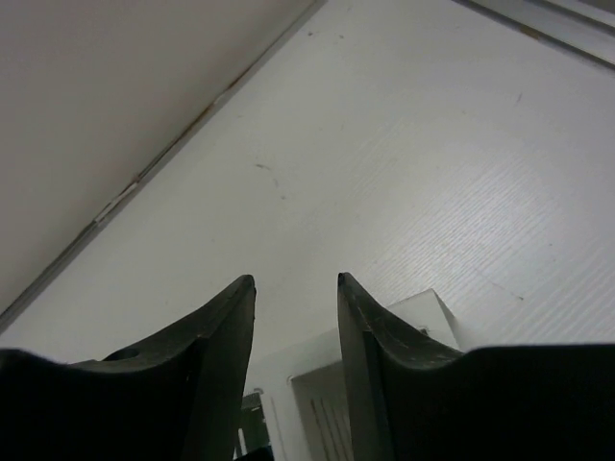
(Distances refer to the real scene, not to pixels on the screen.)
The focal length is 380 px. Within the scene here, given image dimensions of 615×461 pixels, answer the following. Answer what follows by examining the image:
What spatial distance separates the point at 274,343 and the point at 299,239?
0.329 feet

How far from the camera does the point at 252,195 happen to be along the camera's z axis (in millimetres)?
414

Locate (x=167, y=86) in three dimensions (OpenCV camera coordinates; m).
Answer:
(-0.174, -0.180, 0.464)

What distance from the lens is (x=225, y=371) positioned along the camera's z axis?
0.095 m

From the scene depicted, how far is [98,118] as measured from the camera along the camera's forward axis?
0.443 meters

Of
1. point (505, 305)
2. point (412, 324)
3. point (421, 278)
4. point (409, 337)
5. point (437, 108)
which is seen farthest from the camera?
point (437, 108)

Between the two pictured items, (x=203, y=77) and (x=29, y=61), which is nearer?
(x=29, y=61)

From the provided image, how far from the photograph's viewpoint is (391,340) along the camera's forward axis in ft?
0.272

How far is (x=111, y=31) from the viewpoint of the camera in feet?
1.282

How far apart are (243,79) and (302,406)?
1.384 feet

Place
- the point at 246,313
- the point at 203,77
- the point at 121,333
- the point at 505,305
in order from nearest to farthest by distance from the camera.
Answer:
the point at 246,313 < the point at 505,305 < the point at 121,333 < the point at 203,77

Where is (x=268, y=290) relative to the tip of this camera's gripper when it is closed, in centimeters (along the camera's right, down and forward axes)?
(-3.4, 3.6, 22.0)

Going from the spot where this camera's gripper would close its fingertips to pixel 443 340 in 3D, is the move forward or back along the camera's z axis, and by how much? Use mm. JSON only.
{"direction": "forward", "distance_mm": 23}

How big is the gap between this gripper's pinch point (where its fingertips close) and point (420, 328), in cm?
6.8

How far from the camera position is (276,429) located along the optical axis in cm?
19.2

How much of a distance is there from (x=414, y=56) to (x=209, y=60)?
250mm

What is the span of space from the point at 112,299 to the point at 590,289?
476mm

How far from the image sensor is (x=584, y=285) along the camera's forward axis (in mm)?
264

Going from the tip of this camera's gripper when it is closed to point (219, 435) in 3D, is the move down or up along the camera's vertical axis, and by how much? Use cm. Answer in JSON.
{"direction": "down", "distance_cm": 2.9}

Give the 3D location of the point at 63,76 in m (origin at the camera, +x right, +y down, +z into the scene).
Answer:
(-0.257, -0.165, 0.394)

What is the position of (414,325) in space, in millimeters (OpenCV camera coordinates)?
(50, 43, 179)

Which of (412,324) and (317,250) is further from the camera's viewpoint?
(317,250)

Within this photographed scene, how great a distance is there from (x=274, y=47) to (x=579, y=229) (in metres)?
0.394

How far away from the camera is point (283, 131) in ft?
1.389

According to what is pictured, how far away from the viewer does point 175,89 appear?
47.2 centimetres

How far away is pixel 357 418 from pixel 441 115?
32.1 cm

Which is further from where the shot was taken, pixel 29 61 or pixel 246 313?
pixel 29 61
